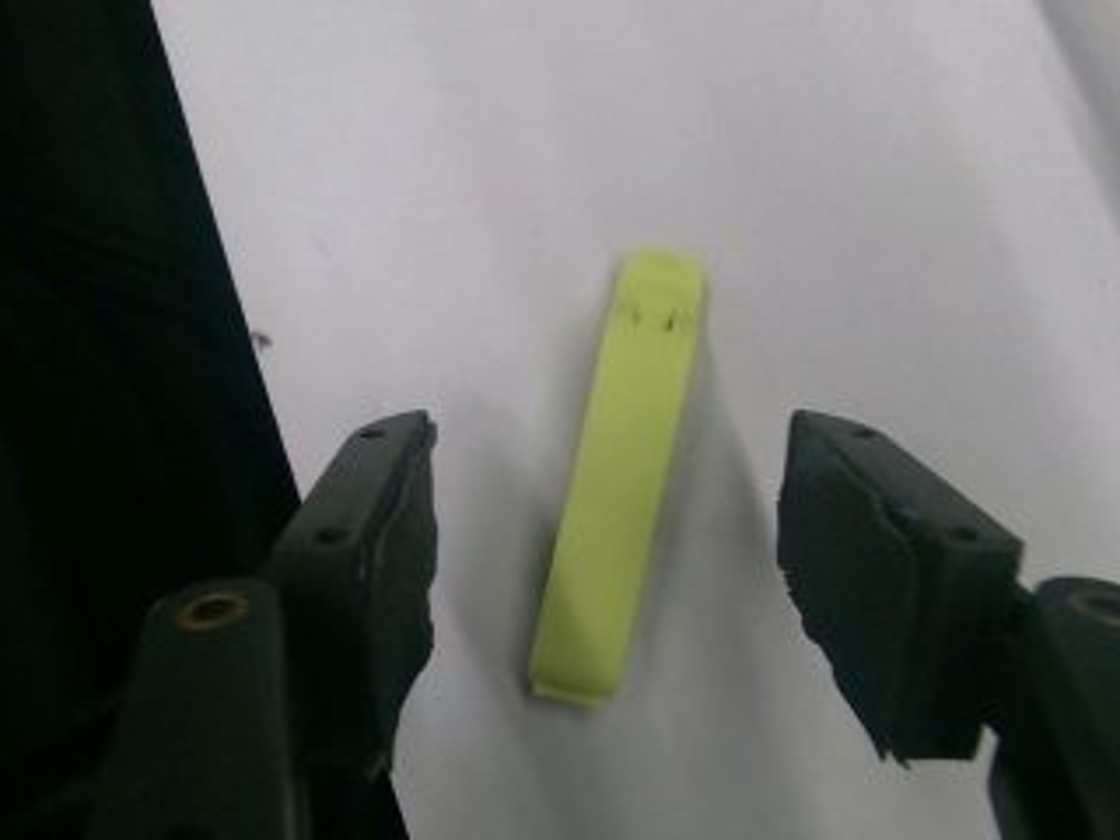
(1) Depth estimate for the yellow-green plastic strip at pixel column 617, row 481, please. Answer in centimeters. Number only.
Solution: 10.9
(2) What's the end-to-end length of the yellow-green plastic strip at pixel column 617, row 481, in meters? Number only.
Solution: 0.068
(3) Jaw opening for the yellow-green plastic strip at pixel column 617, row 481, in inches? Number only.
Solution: 0.5
